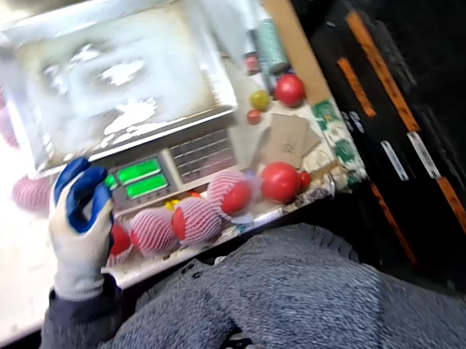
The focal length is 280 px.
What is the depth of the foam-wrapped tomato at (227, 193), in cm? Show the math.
Opposite edges: (232, 169), (232, 223)
Actual span ≈ 10.1 cm
Span in pixels = 223 − 169 = 54 px
Distance = focal length × actual span / span in pixels = 280 × 10.1 / 54 = 52.4 cm
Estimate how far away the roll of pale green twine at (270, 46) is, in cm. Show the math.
Opposite edges: (260, 21), (280, 72)
Actual span ≈ 11.7 cm
Span in pixels = √((280 − 260)² + (72 − 21)²) = 55 px
Distance = focal length × actual span / span in pixels = 280 × 11.7 / 55 = 59.6 cm
